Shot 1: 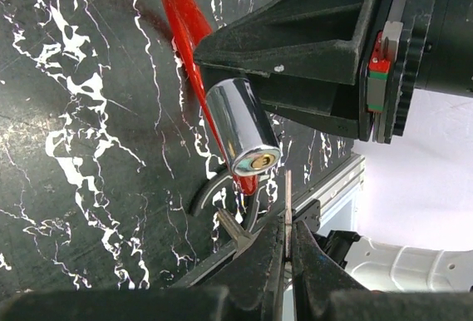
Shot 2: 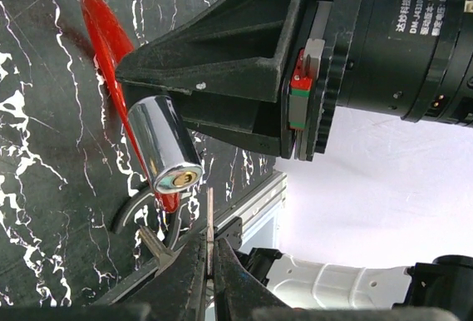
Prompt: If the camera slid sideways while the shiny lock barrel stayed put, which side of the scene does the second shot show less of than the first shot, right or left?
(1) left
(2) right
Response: 1

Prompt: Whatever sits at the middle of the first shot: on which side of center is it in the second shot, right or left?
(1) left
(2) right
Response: 1

